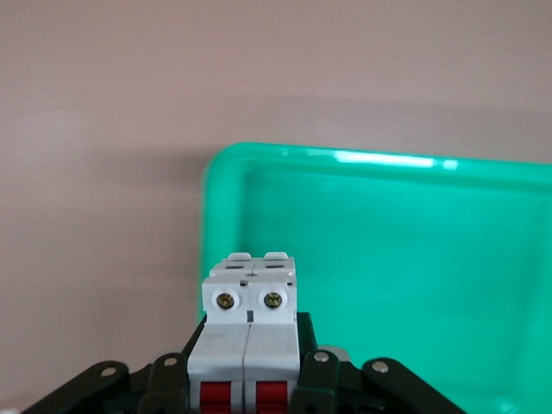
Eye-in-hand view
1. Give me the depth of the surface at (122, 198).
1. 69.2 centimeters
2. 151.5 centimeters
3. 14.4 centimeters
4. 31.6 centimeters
4
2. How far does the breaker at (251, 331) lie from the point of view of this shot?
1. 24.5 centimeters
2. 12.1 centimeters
2
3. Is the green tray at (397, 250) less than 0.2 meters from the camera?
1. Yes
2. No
2
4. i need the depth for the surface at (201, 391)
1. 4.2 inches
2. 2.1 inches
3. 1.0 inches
1
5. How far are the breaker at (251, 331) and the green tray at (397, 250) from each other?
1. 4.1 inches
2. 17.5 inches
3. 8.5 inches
3
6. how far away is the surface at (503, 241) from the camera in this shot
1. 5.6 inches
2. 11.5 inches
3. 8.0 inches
2
